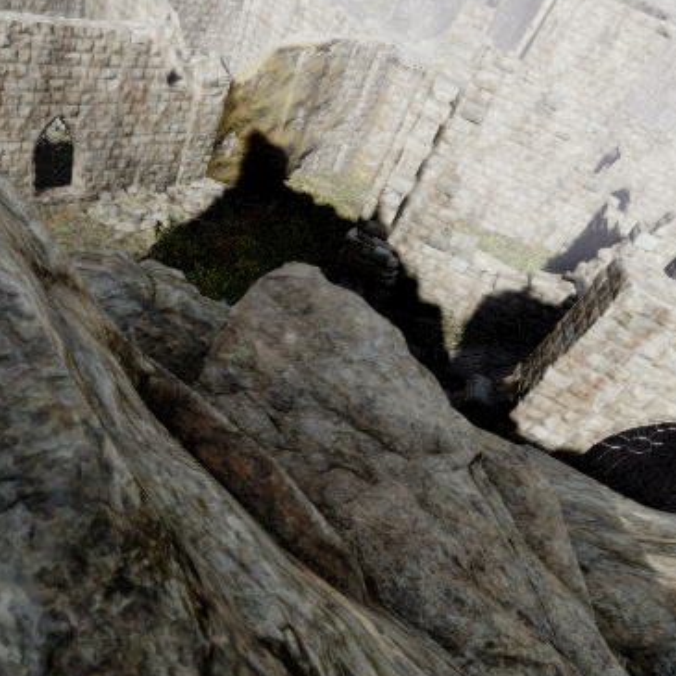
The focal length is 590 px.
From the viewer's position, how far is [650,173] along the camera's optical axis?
33398mm

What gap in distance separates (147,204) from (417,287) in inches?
429

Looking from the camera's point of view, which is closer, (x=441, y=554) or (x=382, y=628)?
(x=382, y=628)

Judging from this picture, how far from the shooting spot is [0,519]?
111 centimetres

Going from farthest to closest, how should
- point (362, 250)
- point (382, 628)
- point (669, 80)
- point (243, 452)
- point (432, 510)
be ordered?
point (669, 80) → point (362, 250) → point (432, 510) → point (243, 452) → point (382, 628)

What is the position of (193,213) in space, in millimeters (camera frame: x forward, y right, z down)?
(23687, -5970, -4978)

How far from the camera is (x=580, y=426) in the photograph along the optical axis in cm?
1264

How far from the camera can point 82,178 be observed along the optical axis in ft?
68.9

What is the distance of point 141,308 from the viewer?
6.79m

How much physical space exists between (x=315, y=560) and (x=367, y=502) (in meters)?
0.84

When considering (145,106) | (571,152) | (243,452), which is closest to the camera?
(243,452)

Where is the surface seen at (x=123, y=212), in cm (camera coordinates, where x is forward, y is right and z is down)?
(2186, -825, -475)

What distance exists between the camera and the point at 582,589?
4597 millimetres

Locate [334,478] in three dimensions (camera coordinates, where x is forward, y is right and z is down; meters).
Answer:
(3.87, -0.05, 0.93)

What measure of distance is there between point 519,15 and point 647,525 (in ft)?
216

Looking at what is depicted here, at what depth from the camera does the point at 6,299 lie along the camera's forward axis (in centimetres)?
140

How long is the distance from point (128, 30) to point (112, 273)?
15221 mm

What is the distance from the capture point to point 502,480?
203 inches

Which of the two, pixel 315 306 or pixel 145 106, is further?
pixel 145 106

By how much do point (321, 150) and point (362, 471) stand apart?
27.4m

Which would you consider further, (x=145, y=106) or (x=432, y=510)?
(x=145, y=106)

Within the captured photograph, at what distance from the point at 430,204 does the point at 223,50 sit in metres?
19.1

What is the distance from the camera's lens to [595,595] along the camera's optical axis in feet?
20.4
